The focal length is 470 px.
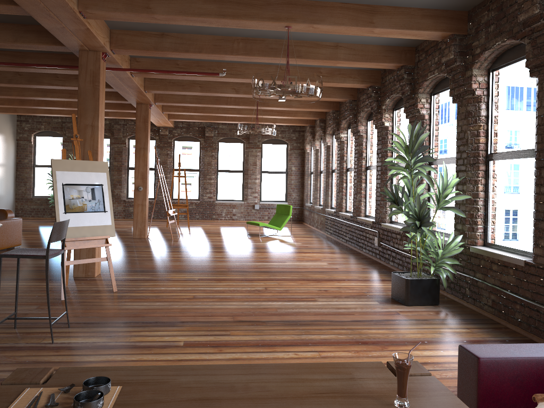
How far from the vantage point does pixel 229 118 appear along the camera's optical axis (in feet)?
45.6

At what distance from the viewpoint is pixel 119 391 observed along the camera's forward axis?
1766 mm

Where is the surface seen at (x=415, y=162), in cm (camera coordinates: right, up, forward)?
(161, 22, 527)

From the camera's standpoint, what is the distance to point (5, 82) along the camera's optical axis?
29.7 ft

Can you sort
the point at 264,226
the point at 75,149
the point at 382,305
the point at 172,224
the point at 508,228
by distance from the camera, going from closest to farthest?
the point at 508,228 < the point at 382,305 < the point at 75,149 < the point at 264,226 < the point at 172,224

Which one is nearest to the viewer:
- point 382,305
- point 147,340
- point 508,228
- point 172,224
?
point 147,340

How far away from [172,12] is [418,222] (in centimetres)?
351

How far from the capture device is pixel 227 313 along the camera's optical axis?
4.83m

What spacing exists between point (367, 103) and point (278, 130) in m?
7.07

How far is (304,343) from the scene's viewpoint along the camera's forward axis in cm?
398

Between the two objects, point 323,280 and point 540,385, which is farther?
point 323,280

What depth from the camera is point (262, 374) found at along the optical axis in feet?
6.43

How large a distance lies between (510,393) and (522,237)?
9.81ft

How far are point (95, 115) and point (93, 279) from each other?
222 centimetres

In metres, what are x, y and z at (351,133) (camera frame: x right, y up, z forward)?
(1.73, 1.07, 10.21)

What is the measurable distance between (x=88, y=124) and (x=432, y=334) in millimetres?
4973

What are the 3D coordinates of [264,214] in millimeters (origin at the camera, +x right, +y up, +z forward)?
(-261, -1088, 15945)

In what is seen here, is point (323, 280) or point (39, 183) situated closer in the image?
point (323, 280)

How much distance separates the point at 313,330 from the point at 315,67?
5.18 metres

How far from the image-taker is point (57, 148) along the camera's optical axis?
1537 centimetres

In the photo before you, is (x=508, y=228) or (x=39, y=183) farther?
(x=39, y=183)

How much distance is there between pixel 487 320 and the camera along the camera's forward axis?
482 cm

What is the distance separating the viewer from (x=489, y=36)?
197 inches
